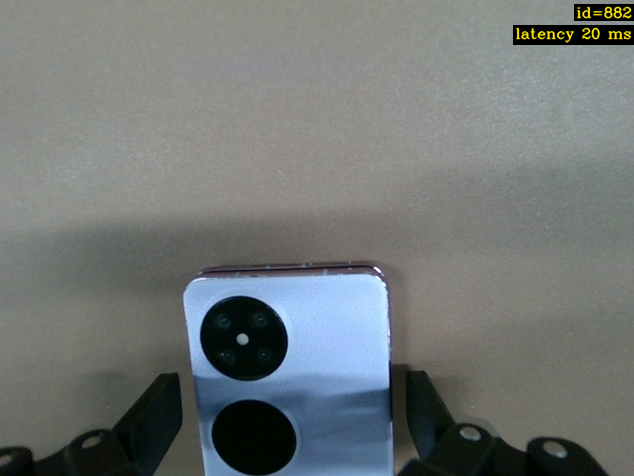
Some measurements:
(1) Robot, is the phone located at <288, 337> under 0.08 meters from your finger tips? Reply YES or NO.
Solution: YES
